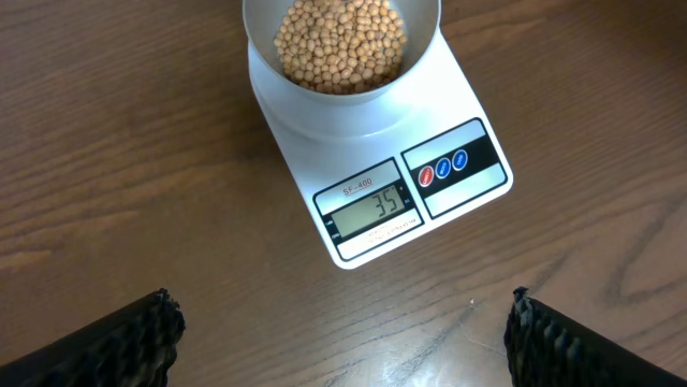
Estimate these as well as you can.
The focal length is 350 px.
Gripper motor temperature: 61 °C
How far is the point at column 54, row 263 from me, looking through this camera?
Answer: Approx. 0.267 metres.
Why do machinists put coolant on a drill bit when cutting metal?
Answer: Coolant carries away heat and reduces friction, so the bit stays sharp longer.
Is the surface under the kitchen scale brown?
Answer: Yes, it is.
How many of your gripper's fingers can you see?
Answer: Two.
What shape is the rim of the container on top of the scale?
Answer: The container's rim is round.
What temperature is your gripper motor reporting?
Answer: My gripper motor is reporting 61 °C.
